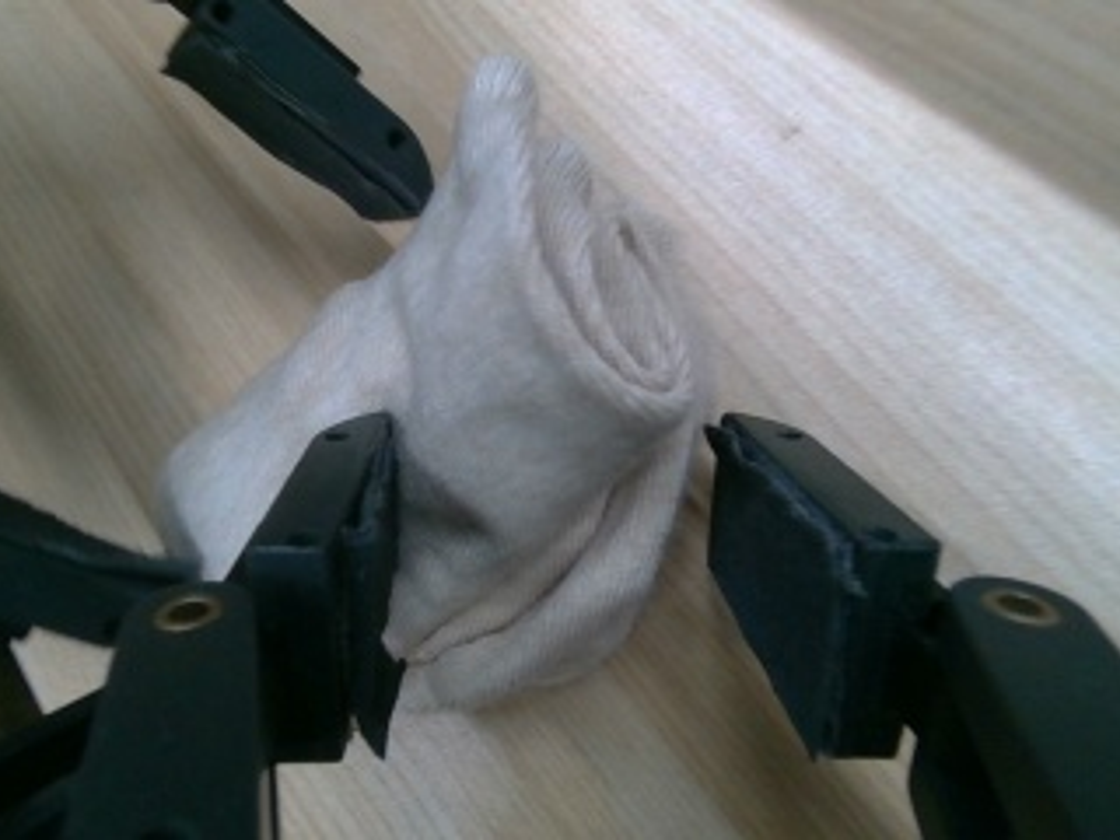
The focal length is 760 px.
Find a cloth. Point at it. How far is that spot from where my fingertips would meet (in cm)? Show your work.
Where the fingertips would meet: pixel (548, 464), depth ≈ 11.2 cm
Cloth: pixel (512, 341), depth ≈ 7.6 cm
Forward = object depth - fingertip depth = 7.6 - 11.2 = -3.6 cm
Right of the fingertips ≈ -0.6 cm
Down from the fingertips ≈ -1.4 cm
Total distance = sqrt(forward^2 + right^2 + down^2) = sqrt((-3.6)^2 + (-0.6)^2 + (-1.4)^2) = 3.9 cm
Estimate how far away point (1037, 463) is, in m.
0.10
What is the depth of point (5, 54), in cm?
18.0
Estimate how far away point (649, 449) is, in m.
0.09
